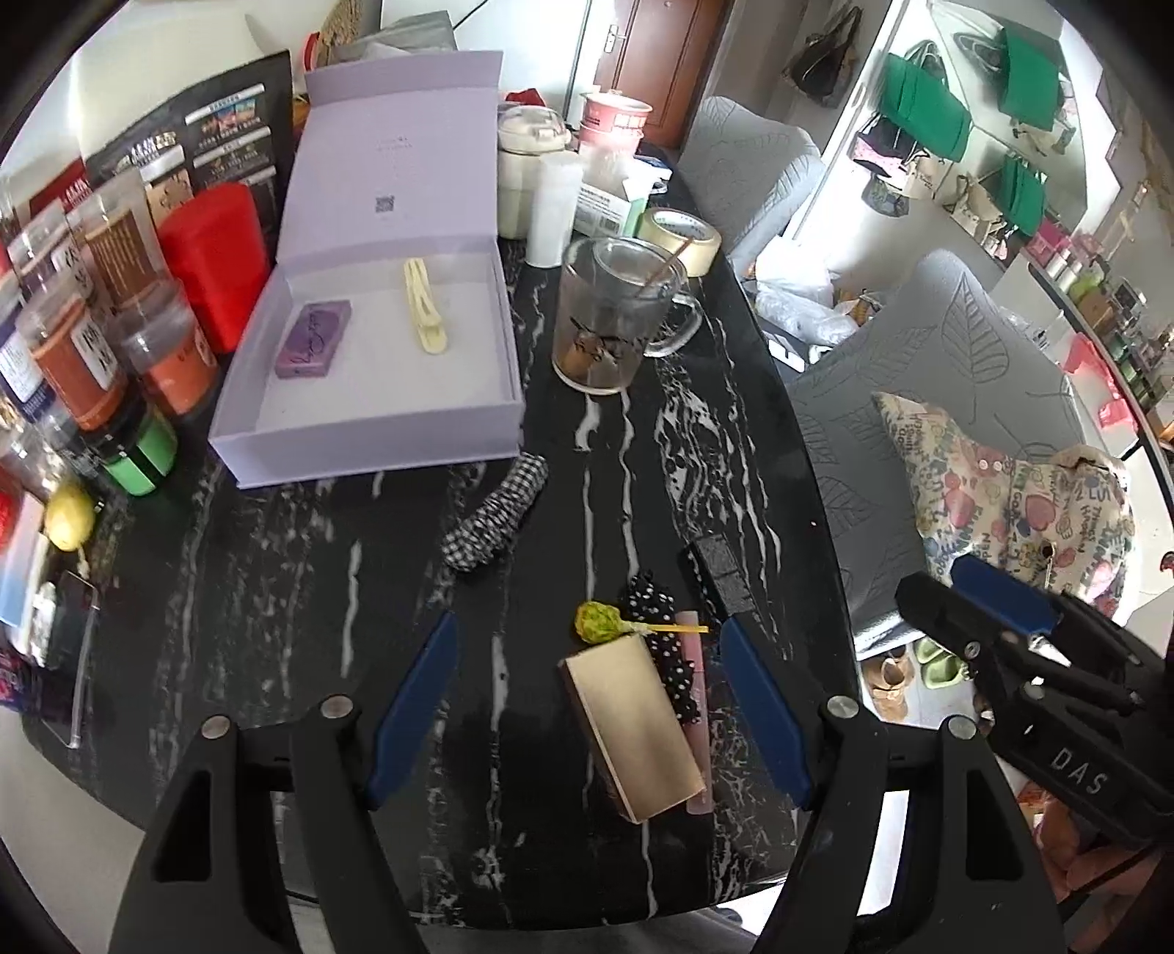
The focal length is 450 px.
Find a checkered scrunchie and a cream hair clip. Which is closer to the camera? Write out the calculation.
Checkered scrunchie: pixel (497, 520), depth ≈ 26.8 cm
Cream hair clip: pixel (425, 308), depth ≈ 36.1 cm
Comparison: 26.8 < 36.1
Closer: checkered scrunchie
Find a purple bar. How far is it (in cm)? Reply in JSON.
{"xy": [313, 339], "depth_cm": 32.7}
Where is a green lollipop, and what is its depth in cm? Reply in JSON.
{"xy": [599, 621], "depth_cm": 25.4}
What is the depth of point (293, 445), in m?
0.253
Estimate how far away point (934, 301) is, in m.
0.400
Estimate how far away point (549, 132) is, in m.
0.353
